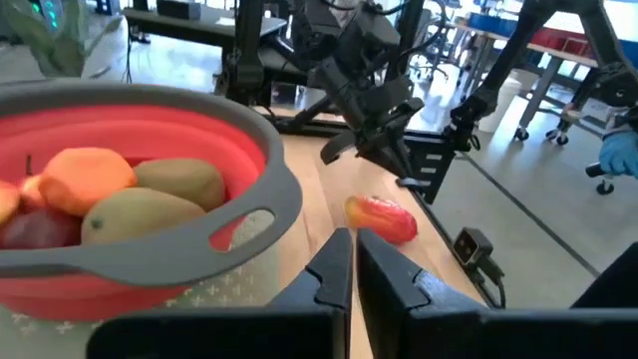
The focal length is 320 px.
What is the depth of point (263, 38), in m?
1.197
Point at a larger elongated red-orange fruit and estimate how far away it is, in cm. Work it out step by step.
Location: (373, 213)
Edge pixels: (345, 204), (417, 232)
Apparent size = sqrt((417 - 345)**2 + (232 - 204)**2) = 77 px
True size ~ 12.1 cm
Distance = focal length * true size / apparent size = 320 * 12.1 / 77 = 50.3 cm
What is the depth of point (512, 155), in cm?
333.7
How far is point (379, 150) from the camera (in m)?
0.466
